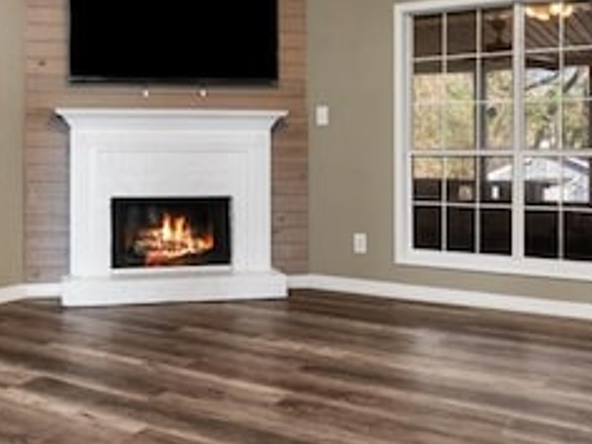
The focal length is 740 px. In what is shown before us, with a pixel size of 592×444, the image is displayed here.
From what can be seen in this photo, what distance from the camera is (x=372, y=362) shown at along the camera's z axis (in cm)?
380

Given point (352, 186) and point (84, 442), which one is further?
point (352, 186)

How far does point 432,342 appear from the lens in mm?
4213

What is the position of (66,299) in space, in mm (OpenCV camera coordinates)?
(-1575, 518, 4954)

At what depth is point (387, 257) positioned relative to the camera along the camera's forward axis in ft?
18.3

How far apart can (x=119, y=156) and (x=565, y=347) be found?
9.99 feet

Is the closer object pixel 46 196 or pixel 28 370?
pixel 28 370

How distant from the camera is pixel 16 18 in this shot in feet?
16.3

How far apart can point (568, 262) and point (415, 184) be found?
45.9 inches

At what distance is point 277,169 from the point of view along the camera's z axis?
5.71m

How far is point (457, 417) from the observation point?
303 centimetres

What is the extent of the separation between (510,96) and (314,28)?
1542 mm

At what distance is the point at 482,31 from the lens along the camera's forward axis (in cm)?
524

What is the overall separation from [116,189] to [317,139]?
1.63 m

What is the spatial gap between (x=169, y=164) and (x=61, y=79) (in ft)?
3.28

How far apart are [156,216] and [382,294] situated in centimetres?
175

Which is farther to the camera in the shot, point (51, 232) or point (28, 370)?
point (51, 232)

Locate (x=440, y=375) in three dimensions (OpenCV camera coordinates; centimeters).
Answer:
(65, 70, 360)

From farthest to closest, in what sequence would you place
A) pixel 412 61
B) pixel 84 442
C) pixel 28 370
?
1. pixel 412 61
2. pixel 28 370
3. pixel 84 442

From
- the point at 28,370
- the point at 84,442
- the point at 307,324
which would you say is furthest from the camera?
the point at 307,324

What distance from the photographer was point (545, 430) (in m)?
2.92

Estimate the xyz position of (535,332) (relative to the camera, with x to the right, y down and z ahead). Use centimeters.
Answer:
(137, 62, 452)
